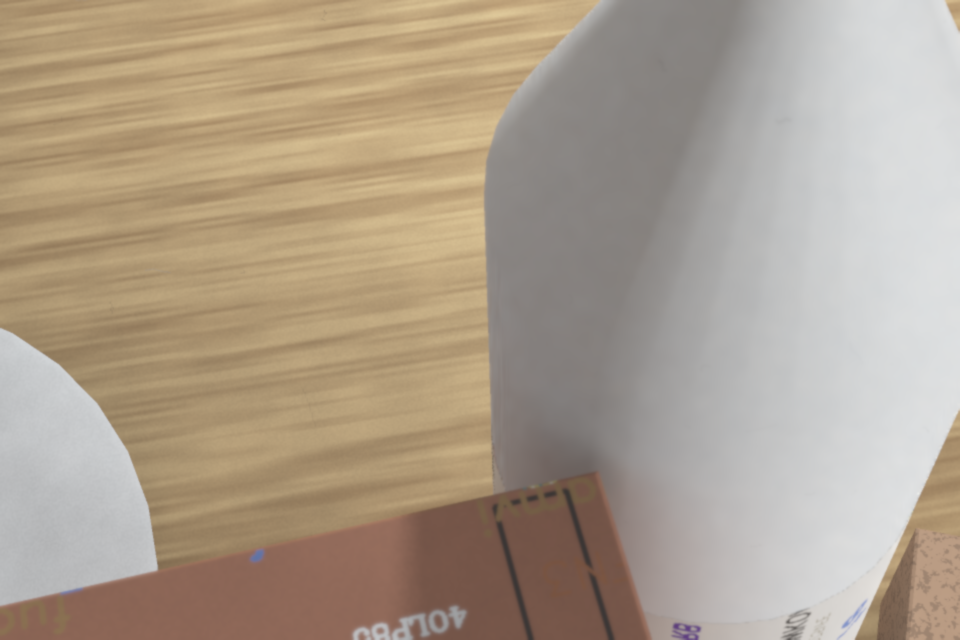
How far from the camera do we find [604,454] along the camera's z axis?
0.856 ft

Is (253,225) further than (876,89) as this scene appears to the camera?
Yes

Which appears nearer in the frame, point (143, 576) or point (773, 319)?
point (773, 319)

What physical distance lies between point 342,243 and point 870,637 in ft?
0.707

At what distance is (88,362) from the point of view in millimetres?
519

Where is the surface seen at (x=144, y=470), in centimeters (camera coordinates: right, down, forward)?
(-10.5, 4.7, 49.7)

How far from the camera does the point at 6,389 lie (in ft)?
1.629

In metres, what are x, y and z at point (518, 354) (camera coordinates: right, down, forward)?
(0.006, 0.006, 0.264)

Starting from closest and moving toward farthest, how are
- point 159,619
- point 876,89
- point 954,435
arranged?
point 876,89
point 159,619
point 954,435

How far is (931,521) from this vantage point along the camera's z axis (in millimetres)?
481

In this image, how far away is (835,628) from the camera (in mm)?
324

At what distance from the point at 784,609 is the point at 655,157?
4.43 inches

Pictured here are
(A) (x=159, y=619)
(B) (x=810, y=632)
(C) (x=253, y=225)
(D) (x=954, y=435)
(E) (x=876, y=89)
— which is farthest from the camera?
(C) (x=253, y=225)

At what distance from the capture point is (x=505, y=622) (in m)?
0.243

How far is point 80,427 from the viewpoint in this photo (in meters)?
0.486

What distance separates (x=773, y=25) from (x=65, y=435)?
33.2 centimetres

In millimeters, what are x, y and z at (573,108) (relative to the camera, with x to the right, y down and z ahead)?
(14, -32, 237)

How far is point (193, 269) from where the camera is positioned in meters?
0.539

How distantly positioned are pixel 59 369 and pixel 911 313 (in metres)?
0.328

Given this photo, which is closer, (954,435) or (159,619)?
(159,619)

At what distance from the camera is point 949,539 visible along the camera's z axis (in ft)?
1.382

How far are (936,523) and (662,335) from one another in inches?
10.94

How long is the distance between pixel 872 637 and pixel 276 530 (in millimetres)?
180
